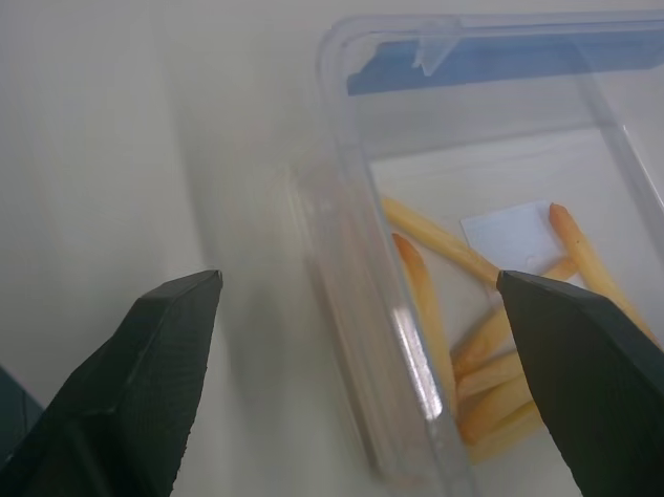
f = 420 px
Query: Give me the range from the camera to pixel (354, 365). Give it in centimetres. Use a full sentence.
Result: The scene depth at pixel (354, 365) is 13.1cm.
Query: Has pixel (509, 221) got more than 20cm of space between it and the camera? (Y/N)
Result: N
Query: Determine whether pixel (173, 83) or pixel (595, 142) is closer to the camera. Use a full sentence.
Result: Comparing how far pixel (173, 83) and pixel (595, 142) are from the camera, the nearer is pixel (173, 83).
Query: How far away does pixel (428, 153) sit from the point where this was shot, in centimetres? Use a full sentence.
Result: The scene depth at pixel (428, 153) is 16.8cm.
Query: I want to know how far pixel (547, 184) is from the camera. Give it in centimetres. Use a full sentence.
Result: Relative to the camera, pixel (547, 184) sits at a depth of 18.1cm.
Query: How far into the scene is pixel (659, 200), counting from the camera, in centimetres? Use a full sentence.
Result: From where the picture was taken, pixel (659, 200) is about 19.3cm away.
